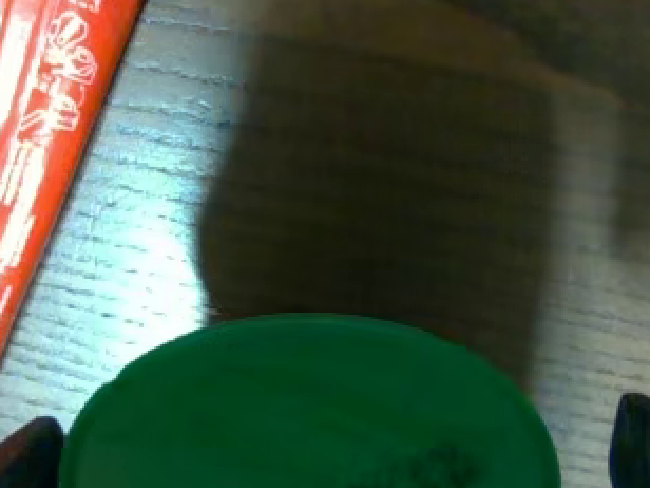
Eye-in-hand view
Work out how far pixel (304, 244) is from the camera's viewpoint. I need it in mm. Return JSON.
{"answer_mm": 121}

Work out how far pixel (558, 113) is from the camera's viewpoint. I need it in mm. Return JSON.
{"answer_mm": 108}

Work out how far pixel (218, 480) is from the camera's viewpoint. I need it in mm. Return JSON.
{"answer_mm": 79}

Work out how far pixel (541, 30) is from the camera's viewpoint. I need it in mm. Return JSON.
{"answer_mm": 104}

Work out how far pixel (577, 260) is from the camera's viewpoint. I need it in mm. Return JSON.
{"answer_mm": 117}

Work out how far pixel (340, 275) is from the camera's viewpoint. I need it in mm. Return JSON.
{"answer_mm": 123}

